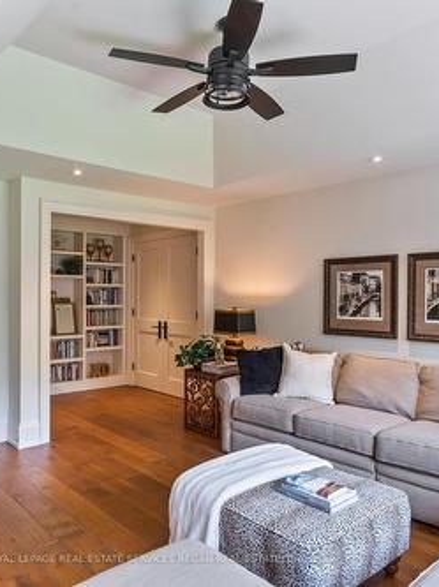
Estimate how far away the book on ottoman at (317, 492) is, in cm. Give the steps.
Endpoints: (282, 478), (351, 504)
Physical size ≈ 34.0 cm
Apparent size = √((351 − 282)² + (504 − 478)²) = 74 px
Focal length ≈ 460 px
Depth = focal length × physical size ÷ apparent size = 460 × 34.0 ÷ 74 = 211.4 cm
